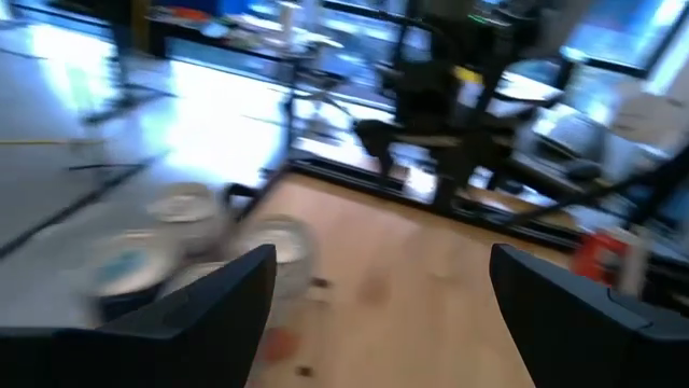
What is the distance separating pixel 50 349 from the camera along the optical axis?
36mm

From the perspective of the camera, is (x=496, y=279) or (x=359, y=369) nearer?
(x=496, y=279)

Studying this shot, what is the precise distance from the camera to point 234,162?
239.1 cm

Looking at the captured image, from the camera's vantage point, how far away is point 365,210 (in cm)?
75.6

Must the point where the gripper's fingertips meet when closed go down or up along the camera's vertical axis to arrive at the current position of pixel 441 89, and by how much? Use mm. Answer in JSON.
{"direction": "up", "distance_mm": 126}

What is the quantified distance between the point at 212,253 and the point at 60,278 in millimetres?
1595

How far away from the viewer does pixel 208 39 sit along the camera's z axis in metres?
2.054

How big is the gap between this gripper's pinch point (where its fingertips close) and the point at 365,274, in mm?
512

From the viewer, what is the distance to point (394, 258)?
65.1 cm

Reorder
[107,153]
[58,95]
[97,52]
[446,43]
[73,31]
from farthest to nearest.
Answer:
[73,31] > [97,52] > [58,95] > [107,153] > [446,43]

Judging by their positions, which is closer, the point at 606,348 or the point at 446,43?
the point at 606,348

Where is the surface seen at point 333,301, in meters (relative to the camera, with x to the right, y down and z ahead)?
(-0.023, 0.163, 0.550)

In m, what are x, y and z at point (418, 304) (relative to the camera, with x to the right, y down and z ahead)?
(0.116, 0.175, 0.572)

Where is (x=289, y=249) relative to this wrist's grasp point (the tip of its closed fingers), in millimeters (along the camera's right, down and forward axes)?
(-52, 18, 141)

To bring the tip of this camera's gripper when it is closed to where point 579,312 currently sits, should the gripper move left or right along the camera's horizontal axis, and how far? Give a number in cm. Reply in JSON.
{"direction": "right", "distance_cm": 3.6}

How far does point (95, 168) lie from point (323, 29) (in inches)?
80.97

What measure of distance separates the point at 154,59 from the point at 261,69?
113.4 cm

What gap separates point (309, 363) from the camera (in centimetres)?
46.0

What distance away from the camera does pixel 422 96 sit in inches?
14.20

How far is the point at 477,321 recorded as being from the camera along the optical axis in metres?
0.564

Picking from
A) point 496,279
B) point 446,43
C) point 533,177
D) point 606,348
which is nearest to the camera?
point 606,348

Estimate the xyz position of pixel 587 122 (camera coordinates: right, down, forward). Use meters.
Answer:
(0.855, -0.269, 1.231)

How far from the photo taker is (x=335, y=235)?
0.677 metres

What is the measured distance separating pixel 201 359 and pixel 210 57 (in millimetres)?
4247

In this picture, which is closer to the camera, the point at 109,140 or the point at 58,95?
the point at 109,140

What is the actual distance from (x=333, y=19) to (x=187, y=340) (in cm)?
351.0

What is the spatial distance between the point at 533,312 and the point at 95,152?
2.705 metres
